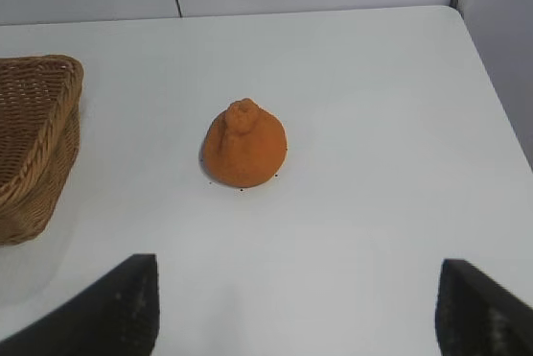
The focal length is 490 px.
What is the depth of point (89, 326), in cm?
8.4
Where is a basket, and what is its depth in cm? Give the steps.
Location: (34, 91)
Edges: (35, 58), (35, 235)
Size in pixels = 235 - 58 = 177 px
Actual size: about 17.3 cm
Depth = focal length * actual size / size in pixels = 490 * 17.3 / 177 = 47.9 cm
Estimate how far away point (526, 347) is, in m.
0.08
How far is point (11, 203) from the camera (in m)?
0.37
